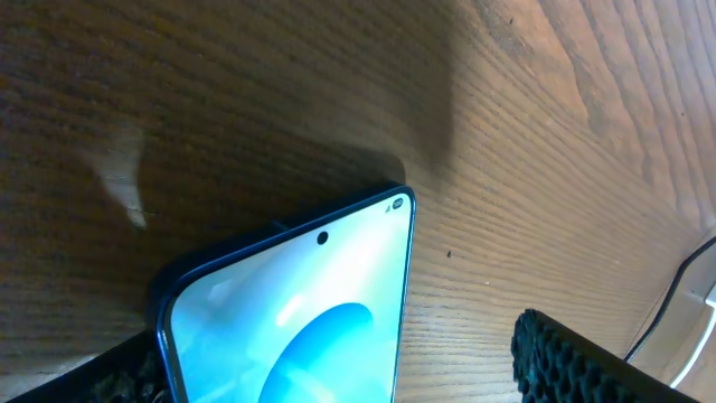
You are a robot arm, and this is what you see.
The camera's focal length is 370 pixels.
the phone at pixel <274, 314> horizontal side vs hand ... left
